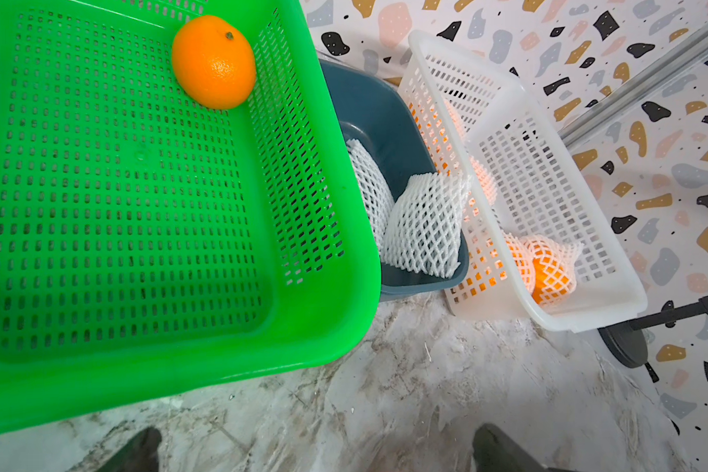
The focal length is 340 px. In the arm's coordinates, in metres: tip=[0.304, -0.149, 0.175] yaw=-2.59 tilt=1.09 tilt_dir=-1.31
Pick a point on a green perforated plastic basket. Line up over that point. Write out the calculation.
Green perforated plastic basket: at (96, 382)
Spot straight below the gripper: (192, 461)
Gap right in the picture ≈ -0.059 m
Gap up in the picture ≈ 0.024 m
Picture right, in the arm's axes = (cos(yaw), sin(yaw)) = (cos(-2.59), sin(-2.59)) = (-0.852, -0.524)
Picture up, in the arm's axes = (-sin(yaw), cos(yaw)) = (0.524, -0.852)
Move = gap right * picture right + gap up * picture up = -0.059 * (-0.852, -0.524) + 0.024 * (0.524, -0.852) = (0.063, 0.010) m
Target = tip + move = (0.304, -0.149) + (0.063, 0.010) = (0.367, -0.139) m
Distance to move = sqrt(0.063^2 + 0.010^2) = 0.064 m
Lined up to begin with (within 0.02 m)? 0.064 >= 0.02, so no
